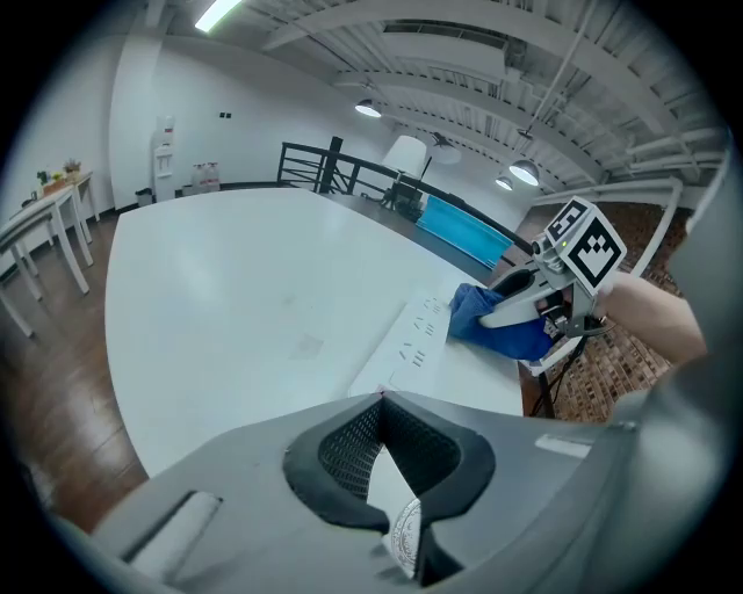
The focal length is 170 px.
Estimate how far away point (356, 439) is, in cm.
6.8
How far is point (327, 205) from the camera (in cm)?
49.5
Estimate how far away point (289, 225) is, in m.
0.309
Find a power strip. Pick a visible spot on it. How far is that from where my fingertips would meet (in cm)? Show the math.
Where the fingertips would meet: pixel (386, 377), depth ≈ 11.0 cm
Power strip: pixel (408, 346), depth ≈ 15.4 cm
Ahead = object depth − fingertip depth = 15.4 − 11.0 = 4.4 cm
Right of the fingertips ≈ 2.2 cm
Down from the fingertips ≈ -0.9 cm
Total distance = √(ahead² + right² + down²) = √(4.4² + 2.2² + (-0.9)²) = 5.0 cm
